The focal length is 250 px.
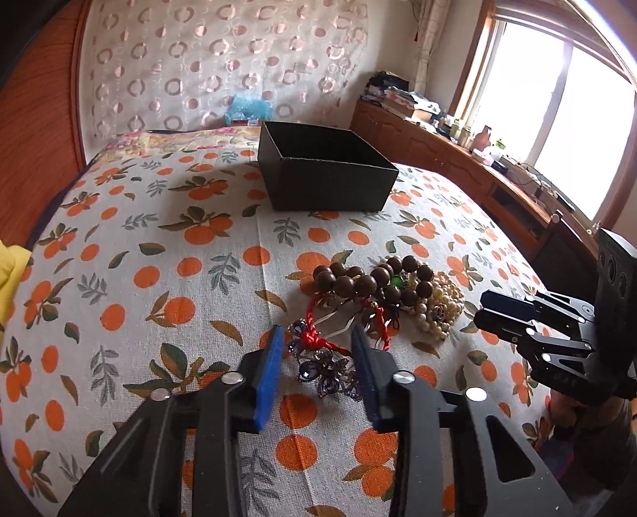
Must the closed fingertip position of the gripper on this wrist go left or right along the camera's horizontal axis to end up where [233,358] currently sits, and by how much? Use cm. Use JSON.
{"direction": "left", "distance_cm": 4.8}

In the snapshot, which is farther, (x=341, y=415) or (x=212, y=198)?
(x=212, y=198)

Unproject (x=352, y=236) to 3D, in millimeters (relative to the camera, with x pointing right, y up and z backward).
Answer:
(33, 32, -229)

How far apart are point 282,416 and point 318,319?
0.067 m

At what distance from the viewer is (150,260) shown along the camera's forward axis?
156 mm

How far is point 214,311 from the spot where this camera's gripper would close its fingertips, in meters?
0.068

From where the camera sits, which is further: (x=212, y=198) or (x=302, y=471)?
(x=212, y=198)

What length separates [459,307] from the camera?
17.5 cm

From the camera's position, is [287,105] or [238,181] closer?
[238,181]

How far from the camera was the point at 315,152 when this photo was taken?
1.002ft

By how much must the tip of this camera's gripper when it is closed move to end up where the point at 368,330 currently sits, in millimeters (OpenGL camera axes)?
(34, -6, -30)

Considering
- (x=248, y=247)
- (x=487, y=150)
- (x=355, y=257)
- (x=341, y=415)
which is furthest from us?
(x=487, y=150)

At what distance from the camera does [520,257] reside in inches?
12.52

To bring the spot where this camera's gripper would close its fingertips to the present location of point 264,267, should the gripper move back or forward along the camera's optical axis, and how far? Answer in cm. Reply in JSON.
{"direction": "forward", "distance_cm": 4.7}

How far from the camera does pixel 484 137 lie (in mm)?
1155

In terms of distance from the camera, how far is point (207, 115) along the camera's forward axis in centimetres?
153.3

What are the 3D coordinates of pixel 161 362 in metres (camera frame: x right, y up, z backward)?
(-0.090, -0.053, -0.112)

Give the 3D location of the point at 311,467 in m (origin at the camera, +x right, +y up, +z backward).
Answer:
(-0.003, -0.100, -0.095)

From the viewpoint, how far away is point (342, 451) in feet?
0.341

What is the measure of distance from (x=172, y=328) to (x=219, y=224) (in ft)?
0.337

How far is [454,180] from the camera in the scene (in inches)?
49.36

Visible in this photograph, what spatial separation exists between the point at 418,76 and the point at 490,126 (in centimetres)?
73.6

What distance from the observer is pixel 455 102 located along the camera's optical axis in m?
1.396

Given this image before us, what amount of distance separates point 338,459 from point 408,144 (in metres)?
1.853

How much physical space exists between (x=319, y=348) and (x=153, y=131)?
1486mm

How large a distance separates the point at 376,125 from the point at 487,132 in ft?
3.068

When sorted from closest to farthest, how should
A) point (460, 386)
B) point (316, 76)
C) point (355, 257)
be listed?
1. point (460, 386)
2. point (355, 257)
3. point (316, 76)
